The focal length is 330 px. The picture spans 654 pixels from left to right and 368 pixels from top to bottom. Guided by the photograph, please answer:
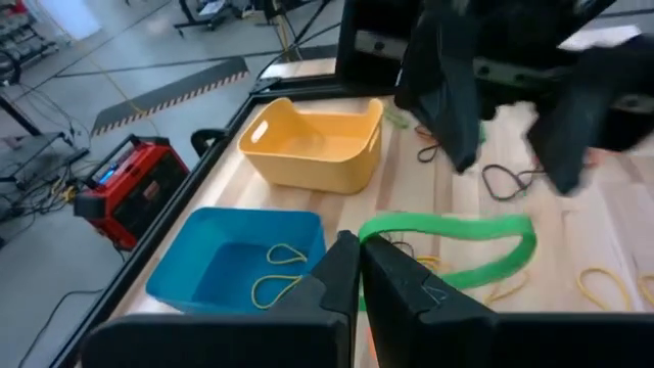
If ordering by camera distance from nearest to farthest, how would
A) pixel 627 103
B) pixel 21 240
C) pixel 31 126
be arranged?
pixel 627 103, pixel 21 240, pixel 31 126

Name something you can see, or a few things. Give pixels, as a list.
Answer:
- green rubber band (465,237)

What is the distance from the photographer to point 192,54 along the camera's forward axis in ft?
12.018

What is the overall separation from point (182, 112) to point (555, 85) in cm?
293.3

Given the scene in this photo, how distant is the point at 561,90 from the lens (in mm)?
167

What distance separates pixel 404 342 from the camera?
64 millimetres

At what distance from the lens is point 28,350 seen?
57.94 inches

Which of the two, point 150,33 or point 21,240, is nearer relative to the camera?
point 21,240

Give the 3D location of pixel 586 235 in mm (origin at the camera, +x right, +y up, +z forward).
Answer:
(277, -52, 354)

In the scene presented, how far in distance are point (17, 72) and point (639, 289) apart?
135.80 inches

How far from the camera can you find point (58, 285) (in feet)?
5.596

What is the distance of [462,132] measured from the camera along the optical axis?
137 millimetres

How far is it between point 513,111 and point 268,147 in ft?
1.305

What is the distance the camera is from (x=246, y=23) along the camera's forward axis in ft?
13.008

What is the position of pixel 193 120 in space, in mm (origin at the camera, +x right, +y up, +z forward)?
(-1071, 527, 2592)

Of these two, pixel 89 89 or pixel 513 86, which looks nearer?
pixel 513 86

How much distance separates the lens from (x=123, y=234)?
157.2 centimetres

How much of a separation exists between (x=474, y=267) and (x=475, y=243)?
0.101 feet
